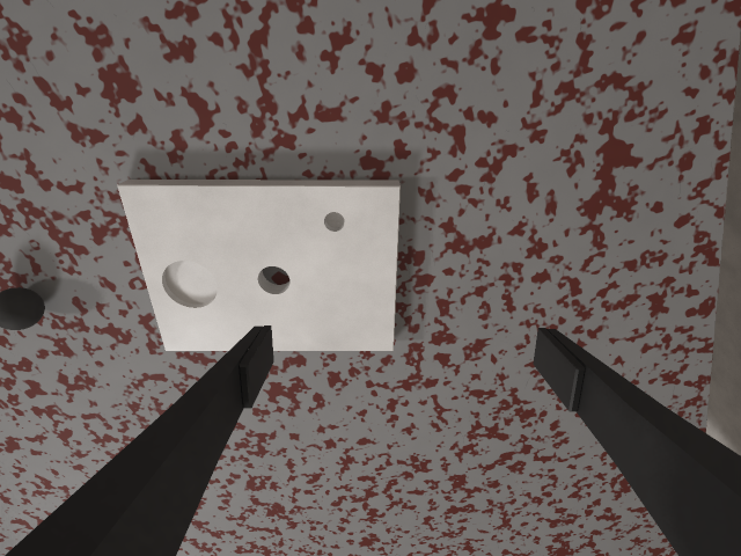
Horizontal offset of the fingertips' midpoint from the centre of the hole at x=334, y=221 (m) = 0.037
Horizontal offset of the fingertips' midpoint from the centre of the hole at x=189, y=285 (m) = 0.152
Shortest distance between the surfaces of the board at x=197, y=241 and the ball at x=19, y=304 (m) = 0.082
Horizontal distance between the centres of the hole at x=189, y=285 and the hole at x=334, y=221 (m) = 0.115
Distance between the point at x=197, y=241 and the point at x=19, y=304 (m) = 0.138
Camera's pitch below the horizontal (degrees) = 62
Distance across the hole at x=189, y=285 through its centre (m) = 0.039
